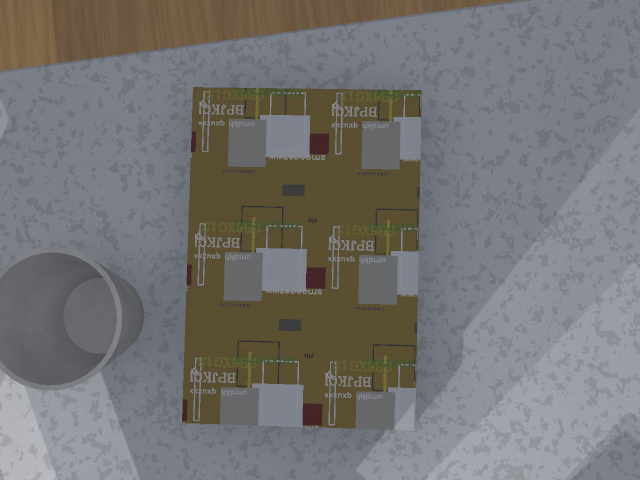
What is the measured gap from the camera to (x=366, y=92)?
63.2 centimetres

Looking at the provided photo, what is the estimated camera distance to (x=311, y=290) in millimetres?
626

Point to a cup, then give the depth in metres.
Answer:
(63,318), 0.655 metres

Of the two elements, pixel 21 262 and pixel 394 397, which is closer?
pixel 21 262

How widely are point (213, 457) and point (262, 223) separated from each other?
159 mm

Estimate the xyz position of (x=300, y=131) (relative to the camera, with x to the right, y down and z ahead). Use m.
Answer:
(-0.013, -0.070, 0.632)

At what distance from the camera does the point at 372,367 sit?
0.621m

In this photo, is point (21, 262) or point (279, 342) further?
point (279, 342)

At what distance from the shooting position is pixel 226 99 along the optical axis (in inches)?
25.05

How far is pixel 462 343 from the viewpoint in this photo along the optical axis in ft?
2.116

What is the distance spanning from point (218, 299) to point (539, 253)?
212 mm

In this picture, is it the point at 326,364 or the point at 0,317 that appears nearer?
the point at 0,317

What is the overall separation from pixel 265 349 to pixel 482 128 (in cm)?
20.4

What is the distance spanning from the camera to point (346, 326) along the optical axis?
62.3 cm

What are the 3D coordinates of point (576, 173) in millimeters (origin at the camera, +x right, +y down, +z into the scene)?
(169, -44, 648)

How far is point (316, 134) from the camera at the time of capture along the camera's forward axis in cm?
63.2

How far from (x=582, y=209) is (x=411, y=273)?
124 millimetres

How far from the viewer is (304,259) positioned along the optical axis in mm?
627
